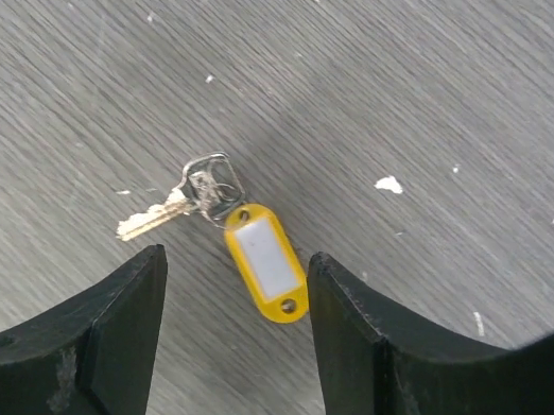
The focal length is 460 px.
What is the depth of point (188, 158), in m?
0.18
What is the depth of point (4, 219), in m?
0.18
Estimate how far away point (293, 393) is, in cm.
17.9
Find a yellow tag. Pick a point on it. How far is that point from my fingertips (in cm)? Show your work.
Where the fingertips would meet: at (234, 262), depth ≈ 14.9 cm
Yellow tag: at (263, 254), depth ≈ 17.8 cm
Forward = object depth − fingertip depth = 17.8 − 14.9 = 2.9 cm
Right of the fingertips ≈ 1.1 cm
Down from the fingertips ≈ 0.0 cm
Distance = √(forward² + right² + down²) = √(2.9² + 1.1² + 0.0²) = 3.1 cm
